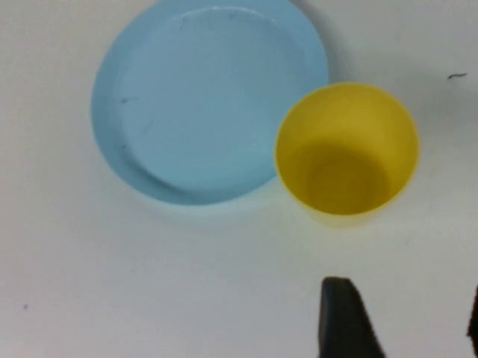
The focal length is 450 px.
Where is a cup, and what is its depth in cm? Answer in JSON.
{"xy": [345, 149], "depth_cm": 32.8}
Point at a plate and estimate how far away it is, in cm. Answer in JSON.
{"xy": [202, 98], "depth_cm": 37.6}
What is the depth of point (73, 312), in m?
0.351
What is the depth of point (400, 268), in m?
0.310
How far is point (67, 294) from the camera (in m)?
0.356
